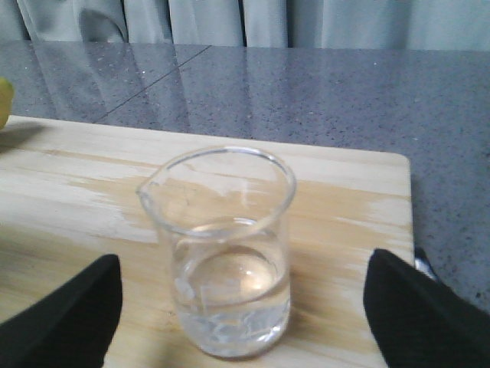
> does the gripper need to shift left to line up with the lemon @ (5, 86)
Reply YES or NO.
YES
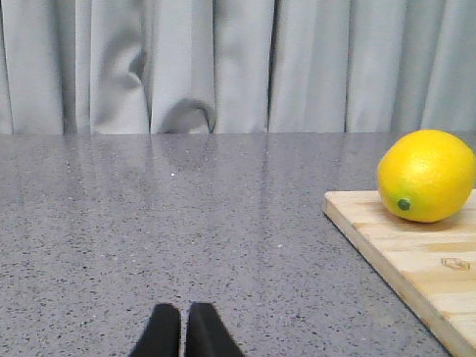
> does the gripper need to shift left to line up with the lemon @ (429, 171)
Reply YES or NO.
NO
